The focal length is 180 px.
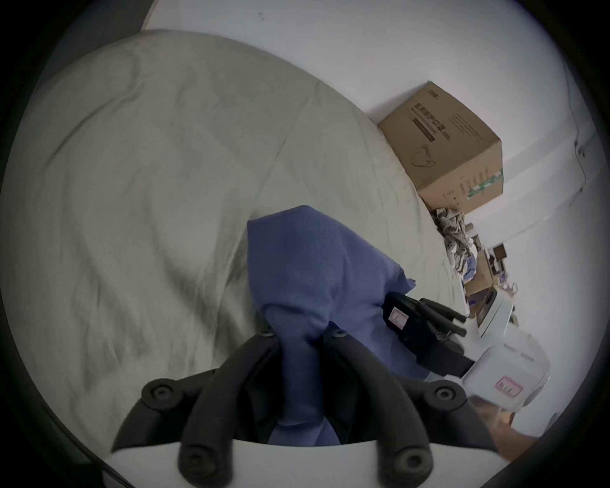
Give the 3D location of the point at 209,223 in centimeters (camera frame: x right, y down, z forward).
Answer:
(-7.6, -1.7, 12.9)

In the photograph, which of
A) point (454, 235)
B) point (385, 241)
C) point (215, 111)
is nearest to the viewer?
point (215, 111)

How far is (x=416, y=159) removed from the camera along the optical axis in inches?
28.03

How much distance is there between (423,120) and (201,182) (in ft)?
3.546

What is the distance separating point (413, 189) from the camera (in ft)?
2.140

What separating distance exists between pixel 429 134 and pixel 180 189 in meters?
1.025

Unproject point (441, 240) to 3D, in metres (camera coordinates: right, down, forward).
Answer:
(0.615, -0.021, 0.666)

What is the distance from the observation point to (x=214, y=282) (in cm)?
11.6

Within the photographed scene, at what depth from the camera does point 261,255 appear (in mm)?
120

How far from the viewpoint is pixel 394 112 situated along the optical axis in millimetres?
841

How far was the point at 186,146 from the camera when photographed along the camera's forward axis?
0.448ft

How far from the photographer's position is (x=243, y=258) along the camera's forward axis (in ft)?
0.449

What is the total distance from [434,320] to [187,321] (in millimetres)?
212

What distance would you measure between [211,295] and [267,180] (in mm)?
128

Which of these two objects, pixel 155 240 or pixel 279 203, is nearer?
pixel 155 240

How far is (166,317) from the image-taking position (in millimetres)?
87

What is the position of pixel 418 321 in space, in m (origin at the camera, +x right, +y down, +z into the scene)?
(0.115, 0.078, 0.149)

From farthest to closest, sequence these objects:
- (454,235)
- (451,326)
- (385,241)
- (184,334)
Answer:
(454,235), (385,241), (451,326), (184,334)

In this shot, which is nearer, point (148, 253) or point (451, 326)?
point (148, 253)

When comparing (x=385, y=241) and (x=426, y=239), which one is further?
(x=426, y=239)

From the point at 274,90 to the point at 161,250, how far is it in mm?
397

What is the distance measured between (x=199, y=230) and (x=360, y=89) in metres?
1.135

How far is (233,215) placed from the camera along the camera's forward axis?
0.145m
